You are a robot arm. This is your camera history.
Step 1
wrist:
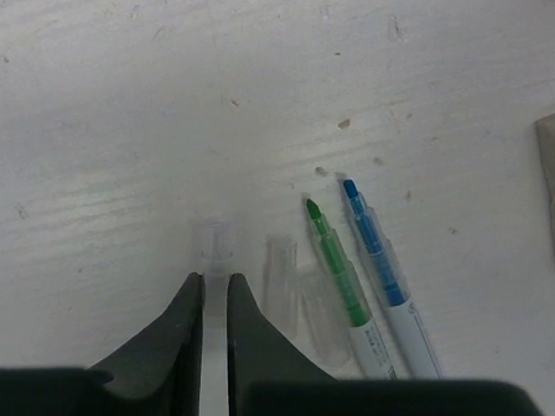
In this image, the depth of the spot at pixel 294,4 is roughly 135 mm.
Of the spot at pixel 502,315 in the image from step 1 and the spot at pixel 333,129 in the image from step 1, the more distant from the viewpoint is the spot at pixel 502,315 in the image from step 1.
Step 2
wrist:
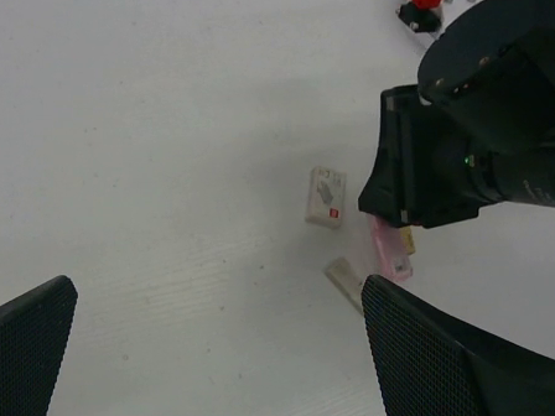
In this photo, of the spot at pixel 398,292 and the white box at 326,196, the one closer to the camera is the spot at pixel 398,292.
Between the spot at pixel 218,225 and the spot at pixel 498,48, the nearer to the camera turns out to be the spot at pixel 498,48.
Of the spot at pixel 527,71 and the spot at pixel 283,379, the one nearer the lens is the spot at pixel 527,71.
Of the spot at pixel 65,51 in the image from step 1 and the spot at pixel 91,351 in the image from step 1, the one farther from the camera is the spot at pixel 91,351 in the image from step 1.
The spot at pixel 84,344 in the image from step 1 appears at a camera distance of 157 mm.
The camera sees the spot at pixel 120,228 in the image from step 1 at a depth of 147 mm.
